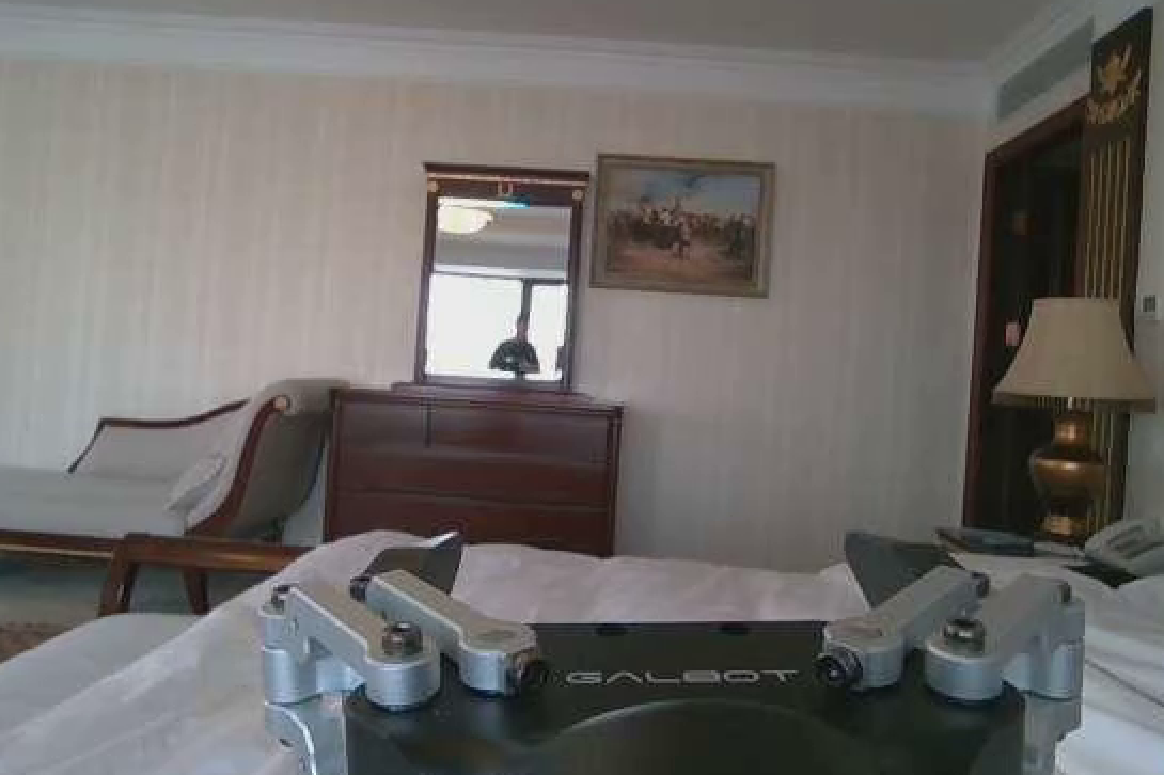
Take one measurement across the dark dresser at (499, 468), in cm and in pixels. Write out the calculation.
Real size: about 110.8 cm
Edge pixels: (330, 459), (616, 475)
Size in pixels = sqrt((616 - 330)^2 + (475 - 459)^2) = 286 px
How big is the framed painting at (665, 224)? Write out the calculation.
Real size: about 75.7 cm
Edge pixels: (594, 220), (766, 230)
Size in pixels = sqrt((766 - 594)^2 + (230 - 220)^2) = 172 px
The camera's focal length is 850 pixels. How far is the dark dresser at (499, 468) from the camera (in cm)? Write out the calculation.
Distance = focal length * real size / size in pixels = 850 * 110.8 / 286 = 329.3 cm
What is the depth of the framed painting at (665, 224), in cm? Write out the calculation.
Distance = focal length * real size / size in pixels = 850 * 75.7 / 172 = 374.1 cm
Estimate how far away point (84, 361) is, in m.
3.691
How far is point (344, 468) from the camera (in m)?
3.259
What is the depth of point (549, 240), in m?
3.672
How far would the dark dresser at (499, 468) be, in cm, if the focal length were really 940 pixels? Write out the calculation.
Distance = focal length * real size / size in pixels = 940 * 110.8 / 286 = 364.2 cm
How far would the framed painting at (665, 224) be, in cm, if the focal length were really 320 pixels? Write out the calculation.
Distance = focal length * real size / size in pixels = 320 * 75.7 / 172 = 140.8 cm
